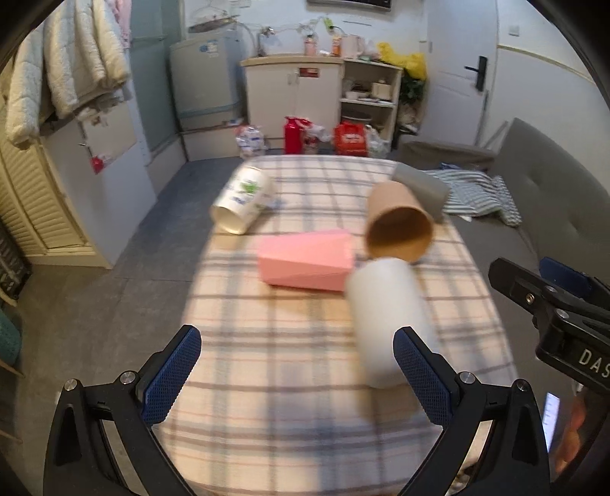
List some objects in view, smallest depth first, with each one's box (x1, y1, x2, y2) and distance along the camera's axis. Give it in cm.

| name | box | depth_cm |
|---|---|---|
| white cylindrical container | [345, 258, 440, 388] | 18.0 |
| striped cloth | [158, 156, 516, 496] | 18.5 |
| white cylindrical container | [210, 164, 276, 234] | 30.7 |
| gray cup | [392, 163, 450, 222] | 31.6 |
| brown cup | [365, 181, 433, 262] | 33.1 |
| striped cloth | [425, 164, 522, 227] | 72.0 |
| white cabinet | [242, 55, 343, 140] | 140.9 |
| red shopping bag | [335, 122, 368, 157] | 156.5 |
| white cabinet | [341, 59, 403, 141] | 168.8 |

